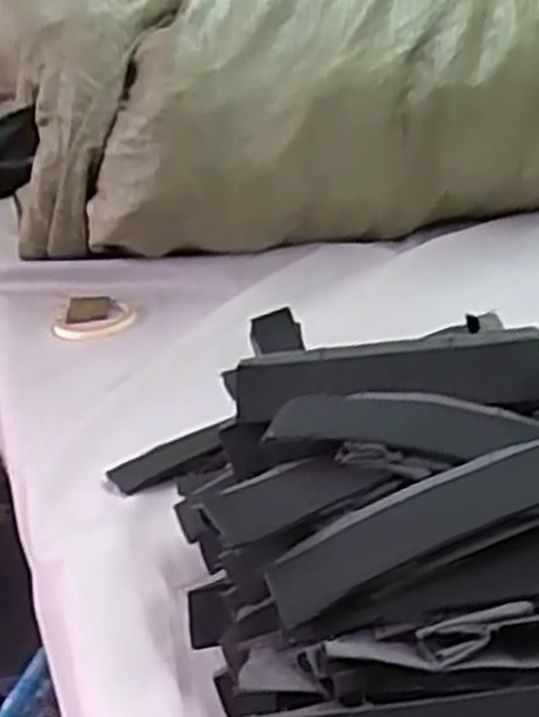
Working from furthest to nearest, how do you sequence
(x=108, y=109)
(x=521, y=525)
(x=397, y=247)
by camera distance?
(x=397, y=247) > (x=108, y=109) > (x=521, y=525)

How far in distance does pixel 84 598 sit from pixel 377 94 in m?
0.680

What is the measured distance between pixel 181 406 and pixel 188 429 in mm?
32

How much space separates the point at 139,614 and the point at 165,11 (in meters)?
0.855

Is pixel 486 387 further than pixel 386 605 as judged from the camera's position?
Yes

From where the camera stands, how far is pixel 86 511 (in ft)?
2.449

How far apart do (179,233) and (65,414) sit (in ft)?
0.998

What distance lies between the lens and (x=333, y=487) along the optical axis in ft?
1.650

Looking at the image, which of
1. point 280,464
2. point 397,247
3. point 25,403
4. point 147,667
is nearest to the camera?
point 280,464

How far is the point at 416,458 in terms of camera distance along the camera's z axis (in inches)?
19.66

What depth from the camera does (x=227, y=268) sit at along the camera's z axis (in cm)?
114.9

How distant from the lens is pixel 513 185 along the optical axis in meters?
1.211

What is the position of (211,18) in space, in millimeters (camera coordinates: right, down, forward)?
(-67, -398, 1116)

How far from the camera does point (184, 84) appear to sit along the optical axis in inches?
41.49

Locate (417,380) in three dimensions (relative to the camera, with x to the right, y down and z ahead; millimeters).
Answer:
(87, 13, 540)

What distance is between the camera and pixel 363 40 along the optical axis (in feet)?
3.651

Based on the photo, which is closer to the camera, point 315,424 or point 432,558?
point 432,558

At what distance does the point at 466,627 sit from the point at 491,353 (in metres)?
0.182

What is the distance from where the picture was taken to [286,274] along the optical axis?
1119 millimetres

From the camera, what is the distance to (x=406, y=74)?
1.119 m

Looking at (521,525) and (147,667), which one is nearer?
(521,525)

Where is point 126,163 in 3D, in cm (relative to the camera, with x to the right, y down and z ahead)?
(-16.3, -22.3, 109.0)

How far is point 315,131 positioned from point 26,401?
1.407 feet
